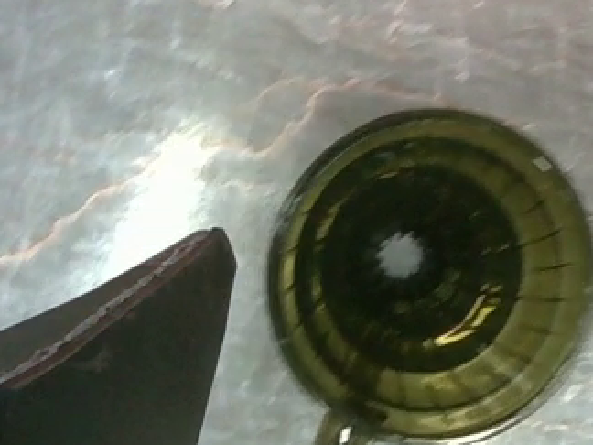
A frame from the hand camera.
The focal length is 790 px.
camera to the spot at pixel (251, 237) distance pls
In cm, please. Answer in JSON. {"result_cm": 33}
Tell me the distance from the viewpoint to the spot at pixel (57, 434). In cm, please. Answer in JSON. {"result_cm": 9}
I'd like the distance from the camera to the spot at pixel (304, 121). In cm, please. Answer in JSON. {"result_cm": 33}
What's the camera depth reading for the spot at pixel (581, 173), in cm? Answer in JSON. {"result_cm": 33}
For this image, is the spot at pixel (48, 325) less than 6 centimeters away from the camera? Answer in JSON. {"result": false}
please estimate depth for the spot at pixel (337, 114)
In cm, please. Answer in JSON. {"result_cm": 33}
